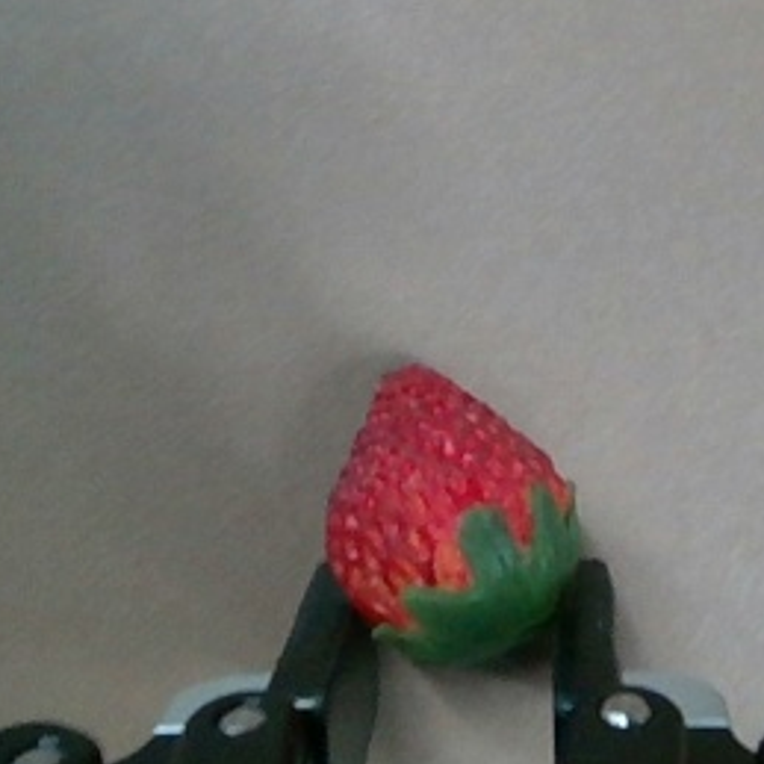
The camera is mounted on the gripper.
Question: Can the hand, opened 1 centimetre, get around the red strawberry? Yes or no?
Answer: no

